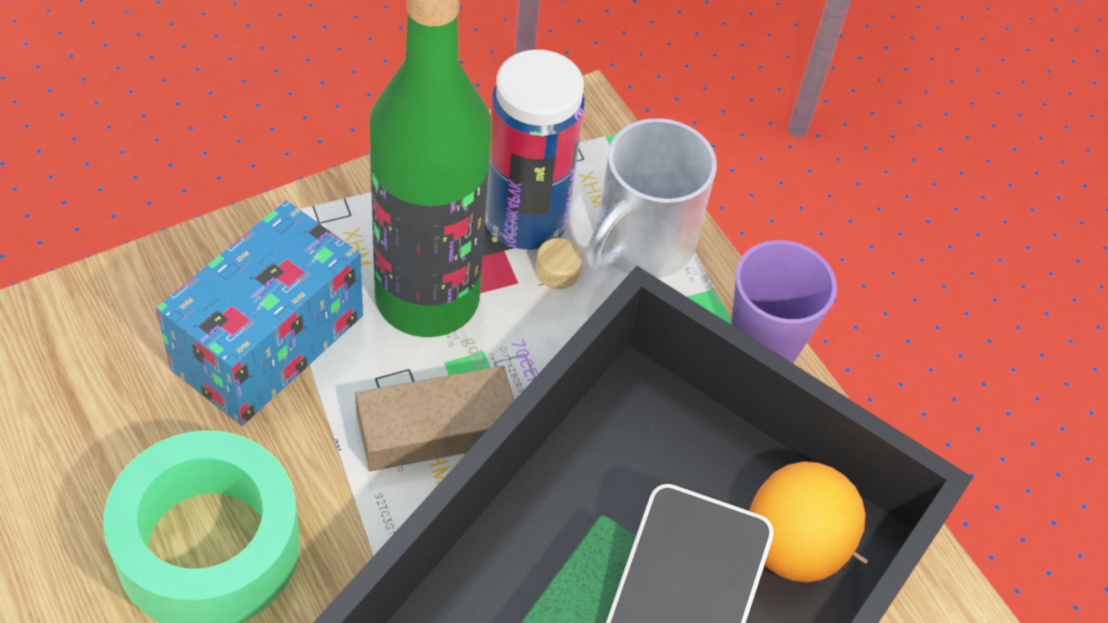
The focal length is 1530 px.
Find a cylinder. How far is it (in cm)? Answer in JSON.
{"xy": [558, 263], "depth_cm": 110.0}
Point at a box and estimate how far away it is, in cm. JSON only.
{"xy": [262, 311], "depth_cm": 98.9}
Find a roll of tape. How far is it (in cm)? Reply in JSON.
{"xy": [183, 480], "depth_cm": 97.4}
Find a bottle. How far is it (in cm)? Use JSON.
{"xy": [429, 181], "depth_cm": 93.7}
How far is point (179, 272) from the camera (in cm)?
109.5
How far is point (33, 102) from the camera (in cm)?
197.7
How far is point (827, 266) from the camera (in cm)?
103.5
